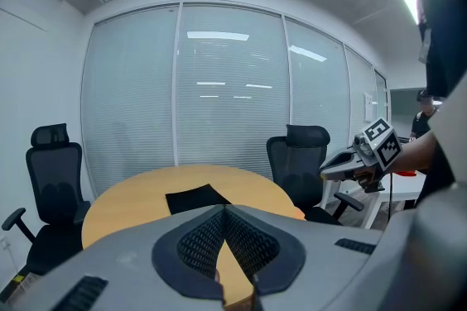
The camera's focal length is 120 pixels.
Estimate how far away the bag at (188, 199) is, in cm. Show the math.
Physical size ≈ 24.2 cm
Edge pixels: (167, 203), (220, 194)
Size in pixels = √((220 − 167)² + (203 − 194)²) = 54 px
Depth = focal length × physical size ÷ size in pixels = 120 × 24.2 ÷ 54 = 53.8 cm
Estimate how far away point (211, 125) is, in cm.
102.7
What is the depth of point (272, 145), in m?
0.814
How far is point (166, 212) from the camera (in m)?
0.438
